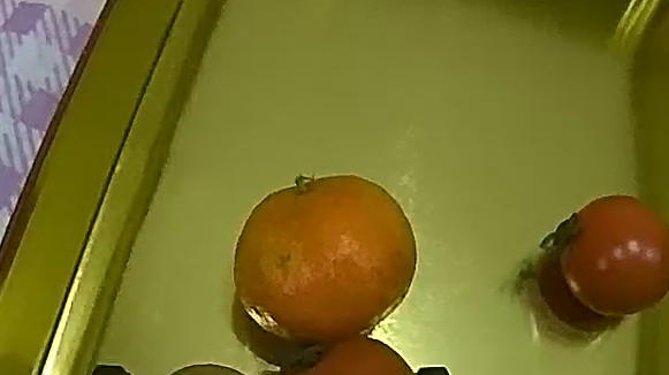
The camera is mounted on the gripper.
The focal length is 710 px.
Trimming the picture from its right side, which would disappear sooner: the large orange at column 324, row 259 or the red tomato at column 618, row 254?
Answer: the red tomato
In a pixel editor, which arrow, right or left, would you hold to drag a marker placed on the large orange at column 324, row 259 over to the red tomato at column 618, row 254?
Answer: right
